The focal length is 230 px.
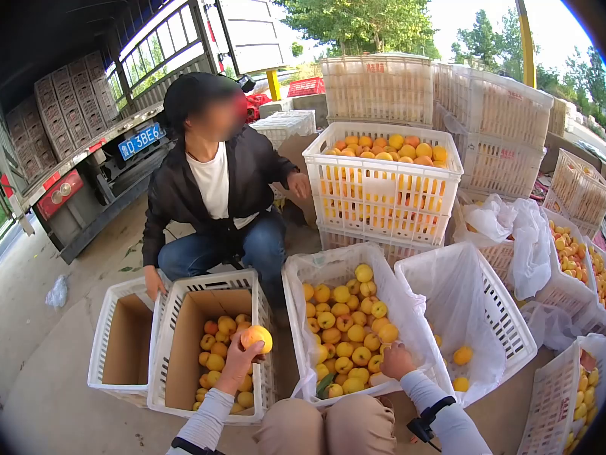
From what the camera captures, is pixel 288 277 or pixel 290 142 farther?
pixel 290 142

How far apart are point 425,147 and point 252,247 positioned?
2.242ft

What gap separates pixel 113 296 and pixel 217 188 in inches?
27.59

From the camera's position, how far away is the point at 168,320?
25.17 inches

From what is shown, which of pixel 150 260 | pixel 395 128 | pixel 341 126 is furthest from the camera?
pixel 341 126

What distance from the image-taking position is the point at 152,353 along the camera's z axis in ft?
1.721

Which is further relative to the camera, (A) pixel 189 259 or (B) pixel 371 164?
(A) pixel 189 259

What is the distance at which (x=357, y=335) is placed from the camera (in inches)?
27.89

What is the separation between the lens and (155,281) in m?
0.702

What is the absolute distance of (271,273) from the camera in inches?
28.73

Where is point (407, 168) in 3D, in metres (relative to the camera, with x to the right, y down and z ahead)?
(0.293, -0.165, 0.591)

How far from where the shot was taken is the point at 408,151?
2.450 feet

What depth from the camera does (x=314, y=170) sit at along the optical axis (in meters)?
0.733

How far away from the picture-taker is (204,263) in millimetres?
834

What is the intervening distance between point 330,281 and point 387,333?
302 millimetres

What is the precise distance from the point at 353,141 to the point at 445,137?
37.9cm

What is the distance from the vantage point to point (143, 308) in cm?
82.2

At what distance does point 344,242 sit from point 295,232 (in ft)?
1.596

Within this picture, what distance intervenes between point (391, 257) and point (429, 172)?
14.95 inches

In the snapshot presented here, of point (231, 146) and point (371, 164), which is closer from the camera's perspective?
point (371, 164)

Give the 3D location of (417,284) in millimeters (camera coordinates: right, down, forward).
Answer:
(416, 202, 748)

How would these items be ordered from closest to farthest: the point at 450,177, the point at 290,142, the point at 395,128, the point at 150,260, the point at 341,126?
the point at 450,177
the point at 150,260
the point at 395,128
the point at 341,126
the point at 290,142

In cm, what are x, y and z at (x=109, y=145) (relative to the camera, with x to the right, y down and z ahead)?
(-131.8, -58.4, 110.7)
